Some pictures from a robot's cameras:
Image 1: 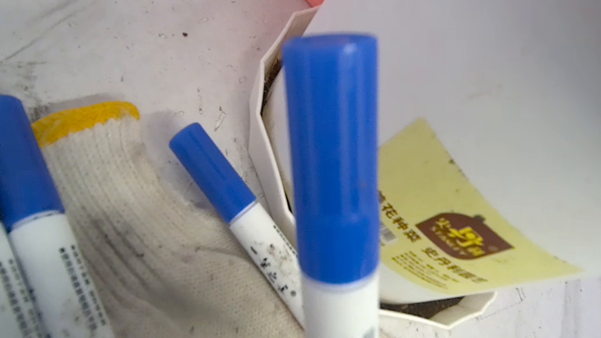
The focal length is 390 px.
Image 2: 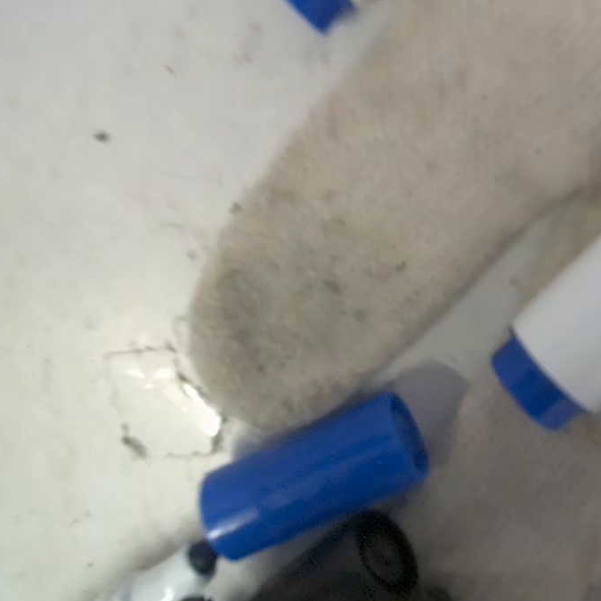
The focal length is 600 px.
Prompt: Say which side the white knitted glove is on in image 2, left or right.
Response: Right.

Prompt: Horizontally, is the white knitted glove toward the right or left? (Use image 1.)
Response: Left.

